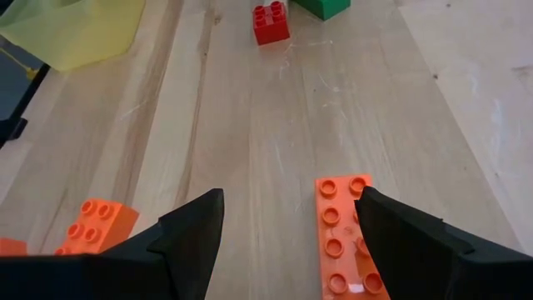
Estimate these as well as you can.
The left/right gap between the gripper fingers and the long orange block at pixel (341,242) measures 2.6 centimetres to the right.
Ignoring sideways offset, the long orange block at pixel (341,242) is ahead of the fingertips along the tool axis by 1.2 centimetres.
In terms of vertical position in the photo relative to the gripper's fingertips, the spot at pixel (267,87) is further up.
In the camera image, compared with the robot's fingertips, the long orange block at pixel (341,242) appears lower.
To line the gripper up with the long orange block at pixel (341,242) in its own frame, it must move 3.2 centimetres down.
